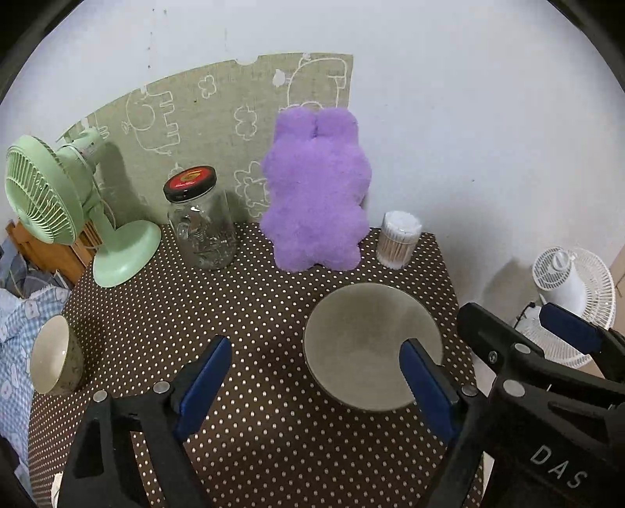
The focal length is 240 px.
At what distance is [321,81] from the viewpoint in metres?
0.240

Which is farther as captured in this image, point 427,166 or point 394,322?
point 427,166

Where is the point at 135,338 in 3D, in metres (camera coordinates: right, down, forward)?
(-0.249, 0.091, 0.255)

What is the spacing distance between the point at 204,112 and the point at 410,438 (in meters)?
0.489

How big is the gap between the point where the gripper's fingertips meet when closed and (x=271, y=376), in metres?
0.141

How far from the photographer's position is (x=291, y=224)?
0.931ft

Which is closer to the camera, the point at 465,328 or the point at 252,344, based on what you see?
the point at 465,328

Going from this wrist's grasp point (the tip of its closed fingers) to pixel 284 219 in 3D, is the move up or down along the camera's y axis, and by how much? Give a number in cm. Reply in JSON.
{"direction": "up", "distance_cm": 9.9}

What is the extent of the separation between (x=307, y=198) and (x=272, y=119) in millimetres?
139

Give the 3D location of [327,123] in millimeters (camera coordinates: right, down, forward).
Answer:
(15, -188, 262)

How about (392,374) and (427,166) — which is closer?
(392,374)

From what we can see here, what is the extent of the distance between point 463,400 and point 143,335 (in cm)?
35.0

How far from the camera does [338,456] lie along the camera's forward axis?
0.597 ft

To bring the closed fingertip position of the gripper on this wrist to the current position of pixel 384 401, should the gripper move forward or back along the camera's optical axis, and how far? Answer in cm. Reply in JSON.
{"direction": "forward", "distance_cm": 3.1}

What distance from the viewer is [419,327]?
21.2 cm

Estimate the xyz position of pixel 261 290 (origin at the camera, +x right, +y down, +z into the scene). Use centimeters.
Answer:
(-7.2, 2.4, 31.5)

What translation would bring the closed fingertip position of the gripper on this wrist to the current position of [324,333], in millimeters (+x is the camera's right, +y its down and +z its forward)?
(8, 21, 85)

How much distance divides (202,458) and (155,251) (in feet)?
1.140

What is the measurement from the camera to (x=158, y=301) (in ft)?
0.976

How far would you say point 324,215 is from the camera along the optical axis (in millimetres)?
275

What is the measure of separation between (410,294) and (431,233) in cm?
16.0

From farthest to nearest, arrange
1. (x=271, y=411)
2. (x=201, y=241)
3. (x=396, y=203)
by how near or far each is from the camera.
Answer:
(x=396, y=203) → (x=201, y=241) → (x=271, y=411)

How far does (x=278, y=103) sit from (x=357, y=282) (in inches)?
10.73

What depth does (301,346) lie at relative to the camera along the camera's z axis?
262 mm

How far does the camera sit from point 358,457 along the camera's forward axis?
180 mm

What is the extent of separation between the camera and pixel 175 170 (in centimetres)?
33.9

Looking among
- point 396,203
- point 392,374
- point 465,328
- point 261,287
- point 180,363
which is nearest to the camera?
point 465,328
